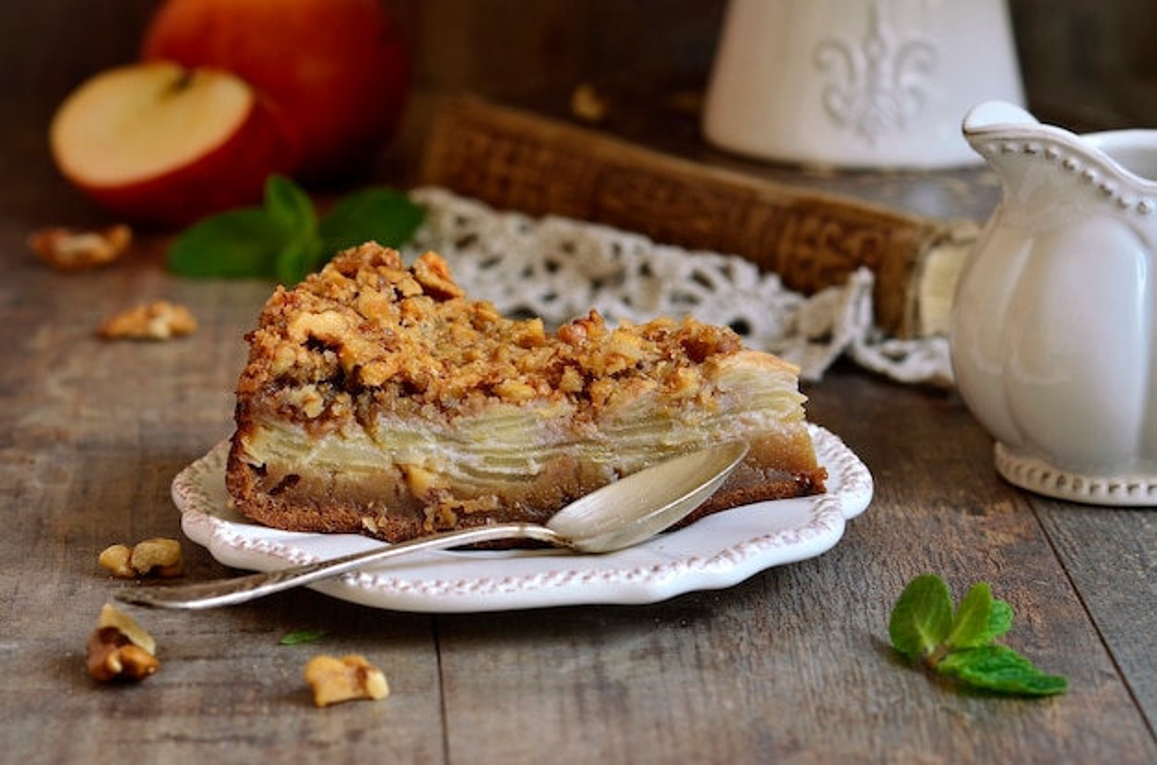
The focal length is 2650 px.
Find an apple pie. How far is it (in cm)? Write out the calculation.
Pixel: (487, 405)
Opposite edges: (237, 400), (803, 411)
Apparent size = sqrt((803 - 237)^2 + (411 - 400)^2) = 566 px
Real size ≈ 12.2 cm
Distance = focal length * real size / apparent size = 2650 * 12.2 / 566 = 57.1 cm
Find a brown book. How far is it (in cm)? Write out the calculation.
Pixel: (697, 207)
Opposite edges: (431, 135), (952, 279)
Apparent size = sqrt((952 - 431)^2 + (279 - 135)^2) = 541 px
Real size ≈ 16.2 cm
Distance = focal length * real size / apparent size = 2650 * 16.2 / 541 = 79.4 cm
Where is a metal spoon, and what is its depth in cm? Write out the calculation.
Pixel: (564, 527)
Opposite edges: (121, 599), (742, 455)
Apparent size = sqrt((742 - 121)^2 + (599 - 455)^2) = 637 px
Real size ≈ 13.5 cm
Distance = focal length * real size / apparent size = 2650 * 13.5 / 637 = 56.2 cm
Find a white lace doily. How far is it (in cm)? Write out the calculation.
Pixel: (662, 287)
Opposite edges: (418, 231), (947, 357)
Apparent size = sqrt((947 - 418)^2 + (357 - 231)^2) = 544 px
Real size ≈ 15.8 cm
Distance = focal length * real size / apparent size = 2650 * 15.8 / 544 = 77.0 cm
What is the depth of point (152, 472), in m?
0.64
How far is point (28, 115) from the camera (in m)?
1.03
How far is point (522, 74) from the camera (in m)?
1.03
